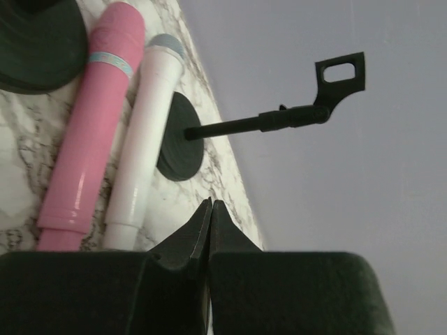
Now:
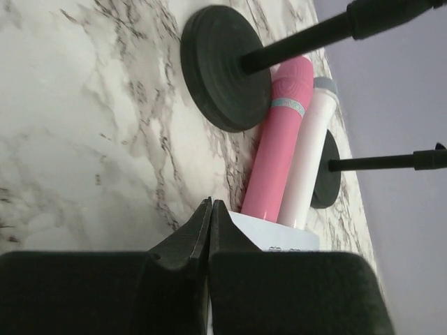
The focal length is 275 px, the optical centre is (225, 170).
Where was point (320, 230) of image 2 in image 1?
[184, 204]
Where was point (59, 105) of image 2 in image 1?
out of view
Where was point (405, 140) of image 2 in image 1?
[267, 106]
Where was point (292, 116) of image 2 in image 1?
[113, 74]
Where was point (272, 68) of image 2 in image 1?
[91, 17]
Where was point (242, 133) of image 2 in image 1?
[46, 96]
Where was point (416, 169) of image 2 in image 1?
[263, 131]
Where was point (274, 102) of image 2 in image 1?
[91, 56]
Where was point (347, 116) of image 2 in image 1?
[213, 84]
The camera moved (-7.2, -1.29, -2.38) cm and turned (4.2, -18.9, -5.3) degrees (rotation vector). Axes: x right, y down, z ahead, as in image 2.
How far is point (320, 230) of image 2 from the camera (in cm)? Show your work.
Match in image 1: (184, 204)
Lens distortion: small
Corrected for the turn = (184, 204) rotated by (-4.2, 18.9, 5.3) degrees = (272, 225)
Parallax in x = 272 - 320 = -48 px
Pixels from centre = 272 - 225 = 47 px
Depth = (focal length * move right - pixels from centre * move ahead) / parallax = (275 * (-7.2) - 47 * (-2.38)) / (-48) = (-1980 - (-111.86)) / (-48) = -1868.14 / (-48) = 38.9 cm
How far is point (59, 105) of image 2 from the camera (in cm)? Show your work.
Match in image 1: out of view, so can't triangulate
Estimated depth ≈ 14.3 cm
